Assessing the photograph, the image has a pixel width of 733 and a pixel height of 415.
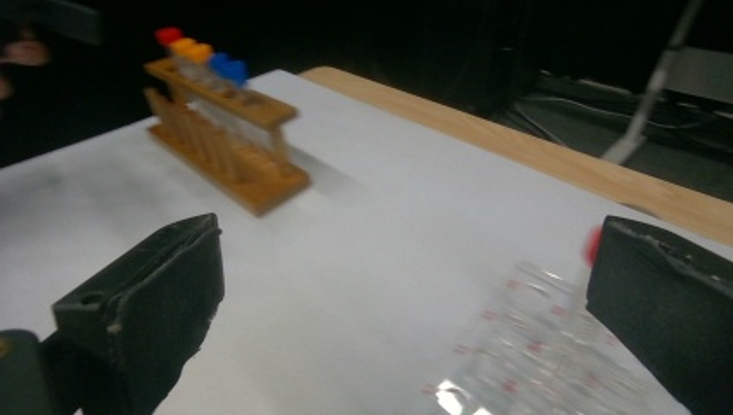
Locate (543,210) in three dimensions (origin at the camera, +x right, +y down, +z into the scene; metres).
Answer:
(0.163, 0.002, 0.341)

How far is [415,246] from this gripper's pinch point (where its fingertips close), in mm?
207

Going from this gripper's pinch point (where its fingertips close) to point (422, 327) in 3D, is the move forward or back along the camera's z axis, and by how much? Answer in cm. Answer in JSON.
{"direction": "forward", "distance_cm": 14.5}

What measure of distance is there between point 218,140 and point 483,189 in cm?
25.3

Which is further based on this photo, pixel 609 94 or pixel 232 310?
pixel 609 94

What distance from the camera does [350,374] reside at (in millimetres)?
235

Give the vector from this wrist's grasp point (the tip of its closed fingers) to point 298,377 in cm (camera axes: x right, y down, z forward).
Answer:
(-5.1, 9.8, 12.3)

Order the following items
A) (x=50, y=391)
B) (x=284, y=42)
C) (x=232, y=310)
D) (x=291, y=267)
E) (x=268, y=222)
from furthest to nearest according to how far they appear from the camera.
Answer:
(x=284, y=42) > (x=268, y=222) > (x=291, y=267) > (x=232, y=310) > (x=50, y=391)

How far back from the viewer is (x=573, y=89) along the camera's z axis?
1.88m

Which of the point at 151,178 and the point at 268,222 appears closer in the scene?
the point at 268,222

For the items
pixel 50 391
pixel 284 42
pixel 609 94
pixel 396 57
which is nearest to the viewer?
pixel 50 391

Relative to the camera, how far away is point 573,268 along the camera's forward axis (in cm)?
28.8

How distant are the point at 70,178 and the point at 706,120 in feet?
6.96

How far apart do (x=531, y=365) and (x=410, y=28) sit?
4.810ft

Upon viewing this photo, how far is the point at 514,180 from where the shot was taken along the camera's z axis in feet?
1.23

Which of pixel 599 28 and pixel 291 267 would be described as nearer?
pixel 291 267

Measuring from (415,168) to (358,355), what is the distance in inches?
8.46

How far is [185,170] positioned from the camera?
0.42 metres

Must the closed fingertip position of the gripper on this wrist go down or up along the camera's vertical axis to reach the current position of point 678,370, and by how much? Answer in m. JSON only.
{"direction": "down", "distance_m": 0.020}

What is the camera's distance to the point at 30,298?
293 mm

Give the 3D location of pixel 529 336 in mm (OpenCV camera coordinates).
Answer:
(110, 85, 248)

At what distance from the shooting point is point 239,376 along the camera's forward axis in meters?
0.24

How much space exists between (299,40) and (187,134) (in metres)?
0.99

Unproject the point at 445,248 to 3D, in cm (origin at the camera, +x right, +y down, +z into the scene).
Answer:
(6.7, 3.3, 31.2)

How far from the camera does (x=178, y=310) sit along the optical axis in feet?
0.23

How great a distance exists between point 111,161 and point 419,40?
1303mm

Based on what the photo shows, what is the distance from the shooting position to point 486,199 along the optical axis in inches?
14.01
